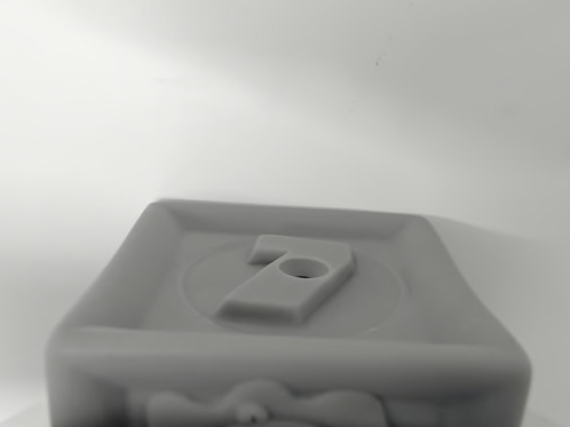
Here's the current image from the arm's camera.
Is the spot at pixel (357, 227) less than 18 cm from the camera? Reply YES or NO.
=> YES
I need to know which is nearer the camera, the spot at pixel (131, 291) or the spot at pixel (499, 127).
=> The spot at pixel (131, 291)
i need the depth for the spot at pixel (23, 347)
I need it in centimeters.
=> About 12.4 cm
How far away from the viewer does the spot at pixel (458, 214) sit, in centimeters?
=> About 11.3 cm
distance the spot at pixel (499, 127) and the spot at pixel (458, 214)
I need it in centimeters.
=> About 1.8 cm
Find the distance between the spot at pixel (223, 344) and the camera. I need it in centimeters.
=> About 6.9 cm
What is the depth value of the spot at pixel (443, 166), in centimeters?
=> About 11.1 cm
